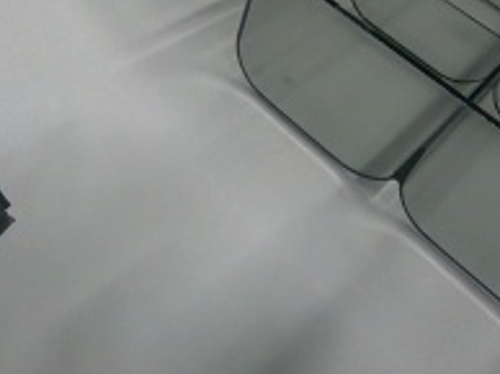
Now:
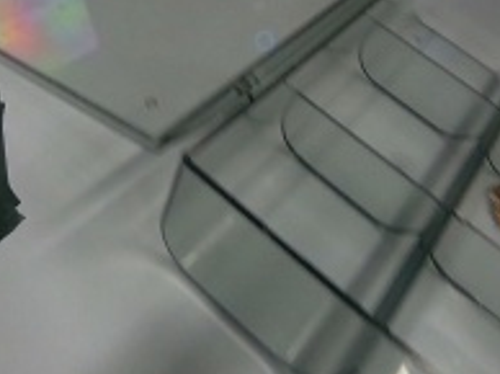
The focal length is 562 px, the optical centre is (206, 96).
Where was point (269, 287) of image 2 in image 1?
[338, 78]
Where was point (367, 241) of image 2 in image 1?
[431, 90]
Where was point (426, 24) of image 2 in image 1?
out of view
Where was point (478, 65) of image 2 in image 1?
out of view
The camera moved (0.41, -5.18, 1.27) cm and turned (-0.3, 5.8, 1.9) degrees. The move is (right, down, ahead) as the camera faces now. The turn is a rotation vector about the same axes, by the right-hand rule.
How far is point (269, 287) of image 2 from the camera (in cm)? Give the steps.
Same point in image 1: (338, 78)
Lens distortion: small
Corrected for the turn = (338, 78) rotated by (0.3, -5.8, -1.9) degrees = (278, 72)
Shift in y = 72 - 287 = -215 px
Pixels from centre = 72 - 96 = -24 px
Depth = (focal length * move down - pixels from centre * move ahead) / shift = (562 * (-5.18) - (-24) * 1.27) / (-215) = (-2911.16 - (-30.48)) / (-215) = -2880.68 / (-215) = 13.4 cm
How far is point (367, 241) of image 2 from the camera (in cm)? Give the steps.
Same point in image 1: (431, 90)
Lens distortion: small
Corrected for the turn = (431, 90) rotated by (0.3, -5.8, -1.9) degrees = (367, 81)
Shift in y = 81 - 241 = -160 px
Pixels from centre = 81 - 96 = -15 px
Depth = (focal length * move down - pixels from centre * move ahead) / shift = (562 * (-5.18) - (-15) * 1.27) / (-160) = (-2911.16 - (-19.05)) / (-160) = -2892.11 / (-160) = 18.1 cm
